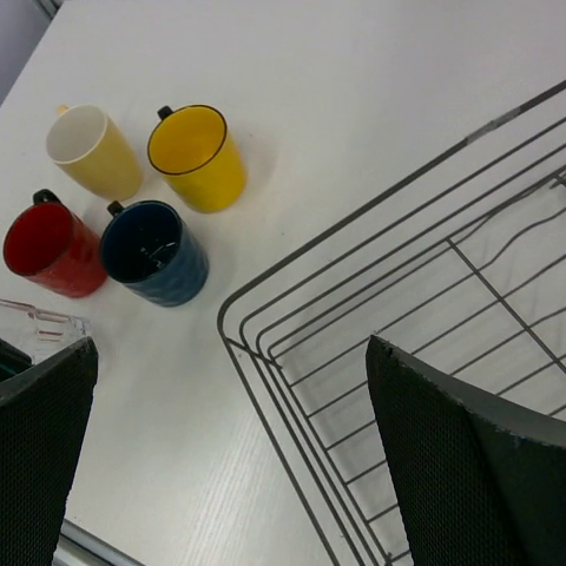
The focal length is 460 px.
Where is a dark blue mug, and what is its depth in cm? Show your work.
Position in the image: (151, 254)
Opposite edges: (107, 227), (206, 276)
Apparent size = sqrt((206 - 107)**2 + (276 - 227)**2) = 110 px
Real size ~ 11.2 cm
Depth = focal length * real size / apparent size = 460 * 11.2 / 110 = 46.8 cm
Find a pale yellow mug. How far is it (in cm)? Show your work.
Position in the image: (104, 147)
Opposite edges: (73, 179), (117, 128)
Apparent size = sqrt((117 - 73)**2 + (179 - 128)**2) = 67 px
Real size ~ 7.5 cm
Depth = focal length * real size / apparent size = 460 * 7.5 / 67 = 51.5 cm
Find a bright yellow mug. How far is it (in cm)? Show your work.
Position in the image: (193, 152)
Opposite edges: (174, 111), (216, 210)
Apparent size = sqrt((216 - 174)**2 + (210 - 111)**2) = 108 px
Real size ~ 11.4 cm
Depth = focal length * real size / apparent size = 460 * 11.4 / 108 = 48.6 cm
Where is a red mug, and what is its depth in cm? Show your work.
Position in the image: (50, 247)
Opposite edges: (17, 218), (93, 291)
Apparent size = sqrt((93 - 17)**2 + (291 - 218)**2) = 105 px
Real size ~ 11.4 cm
Depth = focal length * real size / apparent size = 460 * 11.4 / 105 = 49.9 cm
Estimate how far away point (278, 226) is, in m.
0.495
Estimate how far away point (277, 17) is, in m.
0.616
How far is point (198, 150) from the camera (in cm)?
52.6
